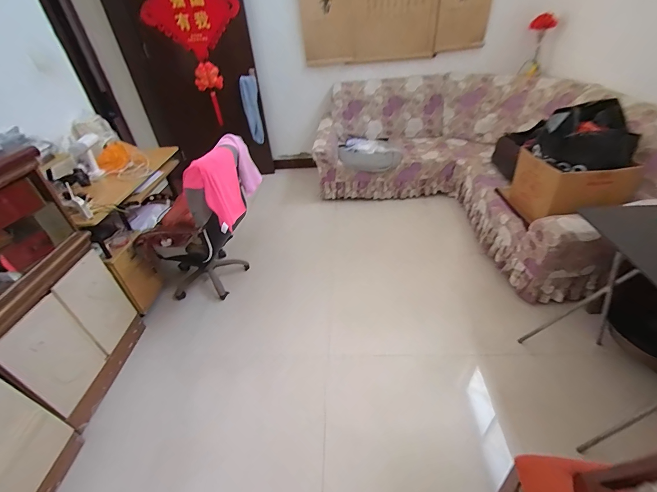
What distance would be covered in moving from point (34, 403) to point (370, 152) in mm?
2486

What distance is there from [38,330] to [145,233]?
64.1cm

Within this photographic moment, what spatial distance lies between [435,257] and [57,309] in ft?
7.58

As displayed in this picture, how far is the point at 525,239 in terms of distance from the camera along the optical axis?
169.2 centimetres

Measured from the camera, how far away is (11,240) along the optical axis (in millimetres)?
1098

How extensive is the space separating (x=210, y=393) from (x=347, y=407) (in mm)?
683

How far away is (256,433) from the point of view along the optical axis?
4.629 feet

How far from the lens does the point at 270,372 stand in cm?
157.2

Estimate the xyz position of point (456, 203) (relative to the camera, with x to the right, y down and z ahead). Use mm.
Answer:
(1065, -354, 2604)

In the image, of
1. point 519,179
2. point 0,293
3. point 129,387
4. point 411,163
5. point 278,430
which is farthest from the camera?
point 411,163

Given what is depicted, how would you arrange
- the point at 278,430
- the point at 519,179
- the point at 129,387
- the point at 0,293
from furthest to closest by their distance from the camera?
the point at 519,179, the point at 129,387, the point at 278,430, the point at 0,293

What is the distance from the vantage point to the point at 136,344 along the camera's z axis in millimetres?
1681

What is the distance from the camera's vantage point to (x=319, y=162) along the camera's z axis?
8.336 ft

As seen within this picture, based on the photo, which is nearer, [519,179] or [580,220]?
[580,220]

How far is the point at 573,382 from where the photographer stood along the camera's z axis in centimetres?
161.8

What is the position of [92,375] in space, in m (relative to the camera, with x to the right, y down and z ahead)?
(-1.046, 0.578, 1.393)

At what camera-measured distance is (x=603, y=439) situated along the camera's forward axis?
1181 millimetres

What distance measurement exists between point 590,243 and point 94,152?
252.3 centimetres

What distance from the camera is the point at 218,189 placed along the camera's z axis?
4.784ft

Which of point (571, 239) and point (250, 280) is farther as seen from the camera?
point (250, 280)

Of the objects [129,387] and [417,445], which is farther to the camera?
[129,387]

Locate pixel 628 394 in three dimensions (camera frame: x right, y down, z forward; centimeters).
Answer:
(140.1, 69.5, 146.6)

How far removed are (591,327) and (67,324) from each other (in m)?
2.35
